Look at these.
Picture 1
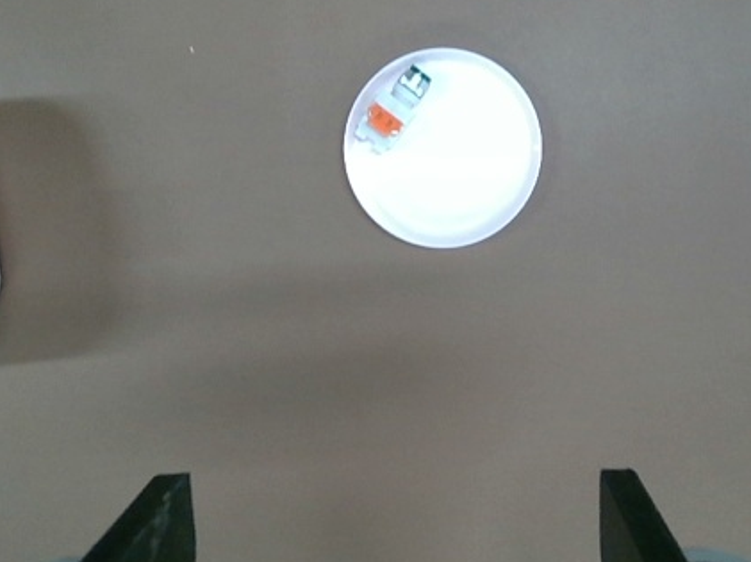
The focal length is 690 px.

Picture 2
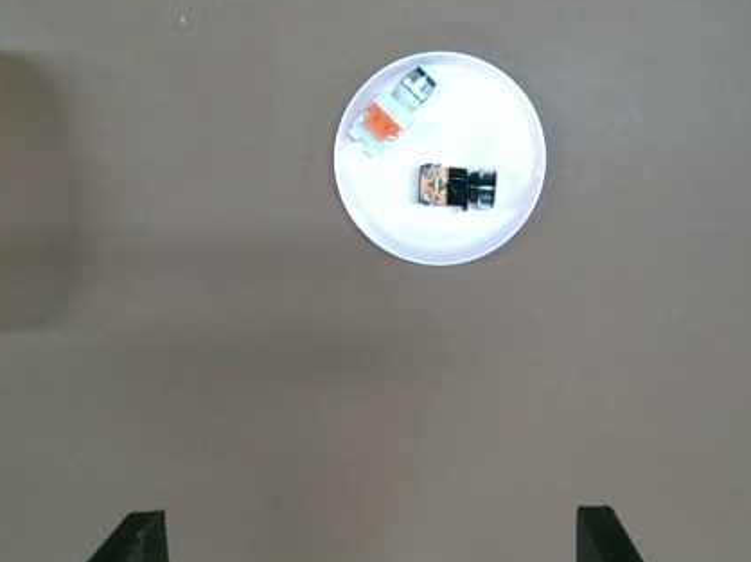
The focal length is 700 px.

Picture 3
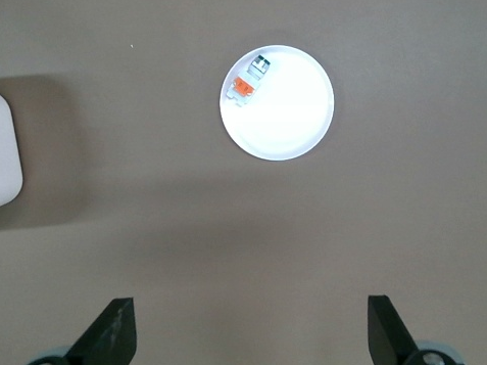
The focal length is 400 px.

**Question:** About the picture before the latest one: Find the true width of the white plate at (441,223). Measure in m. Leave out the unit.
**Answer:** 0.188

